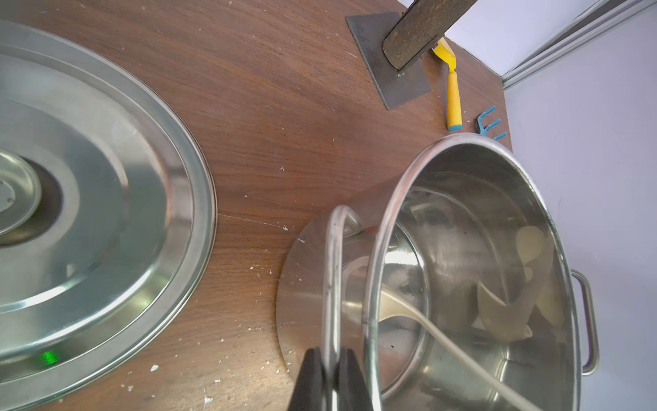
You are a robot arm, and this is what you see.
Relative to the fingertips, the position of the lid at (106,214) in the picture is higher.
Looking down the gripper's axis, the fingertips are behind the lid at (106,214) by 107 millimeters.
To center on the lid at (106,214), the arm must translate left.
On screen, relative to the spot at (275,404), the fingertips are higher.
